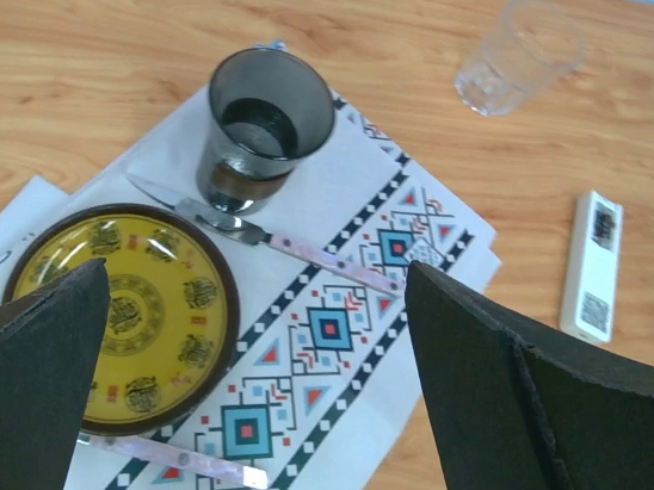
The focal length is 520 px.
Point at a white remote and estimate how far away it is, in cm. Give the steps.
Pixel: (594, 252)
Endpoints: (568, 265), (617, 270)
Size in pixels = √((617 − 568)² + (270 − 265)²) = 49 px
True size ≈ 4.2 cm
Distance from the camera = focal length × true size ÷ size in pixels = 520 × 4.2 ÷ 49 = 44.6 cm
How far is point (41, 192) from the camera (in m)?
0.366
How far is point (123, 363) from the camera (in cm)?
33.2
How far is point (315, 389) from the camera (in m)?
0.360
